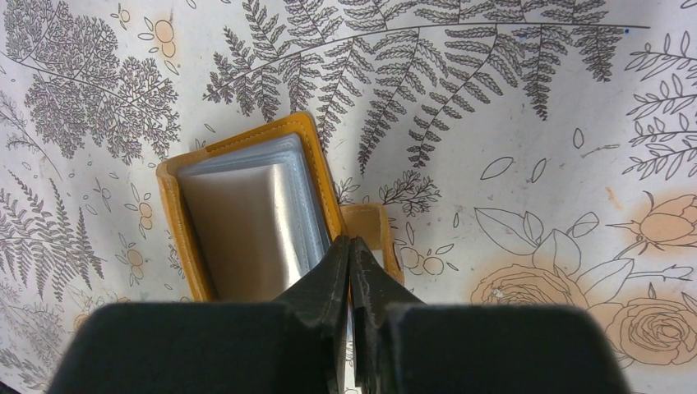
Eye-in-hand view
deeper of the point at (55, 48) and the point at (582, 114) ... The point at (55, 48)
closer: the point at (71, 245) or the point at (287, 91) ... The point at (287, 91)
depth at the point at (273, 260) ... 164 mm
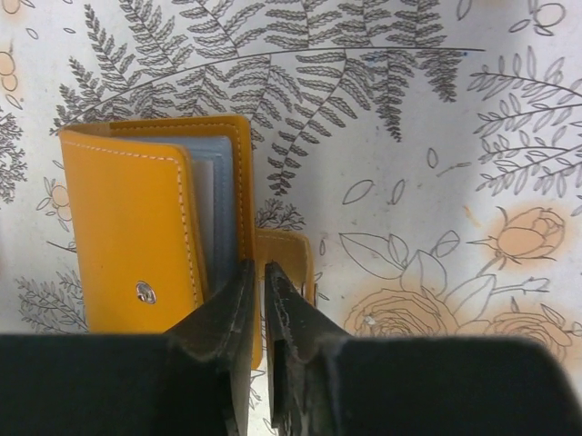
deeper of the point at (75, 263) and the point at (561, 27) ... The point at (75, 263)
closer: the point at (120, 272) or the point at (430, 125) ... The point at (430, 125)
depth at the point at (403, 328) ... 148 mm
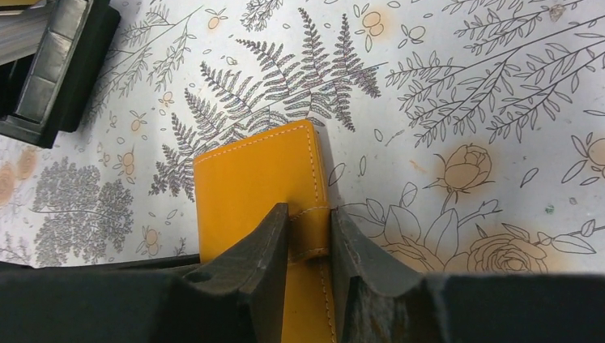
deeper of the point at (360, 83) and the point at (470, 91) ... The point at (360, 83)
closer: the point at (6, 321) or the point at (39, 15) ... The point at (6, 321)
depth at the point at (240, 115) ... 198 mm
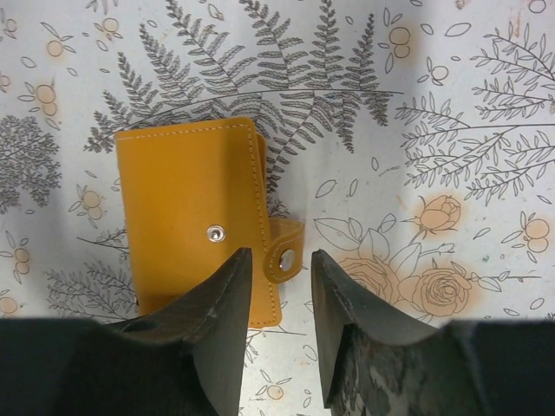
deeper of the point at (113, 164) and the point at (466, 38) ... The point at (113, 164)
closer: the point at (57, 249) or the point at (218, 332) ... The point at (218, 332)
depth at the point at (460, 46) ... 162 mm
